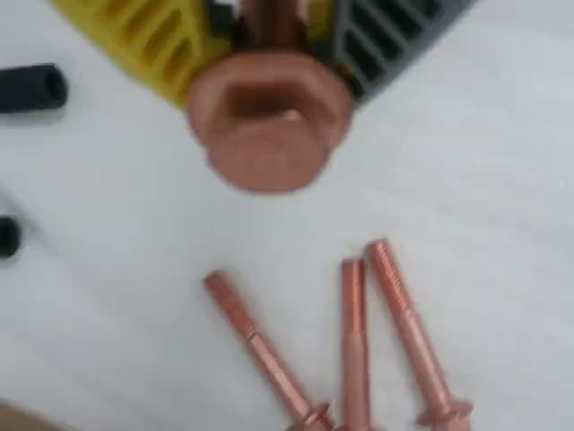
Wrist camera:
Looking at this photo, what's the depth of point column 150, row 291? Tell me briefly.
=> Close to 28 centimetres.
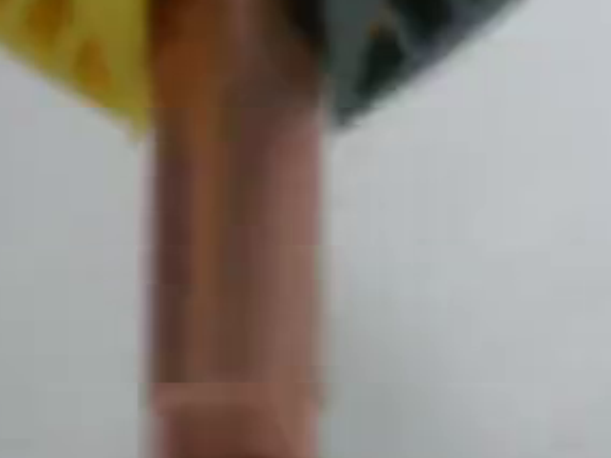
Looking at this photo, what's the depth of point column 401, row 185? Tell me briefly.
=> Close to 16 centimetres.
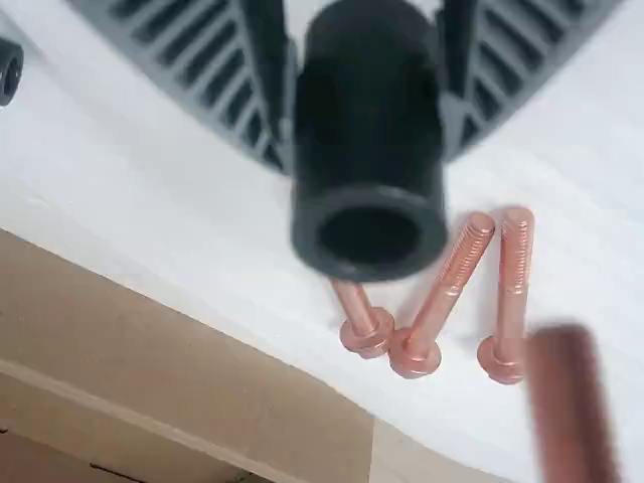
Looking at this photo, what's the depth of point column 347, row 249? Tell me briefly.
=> Close to 12 centimetres.
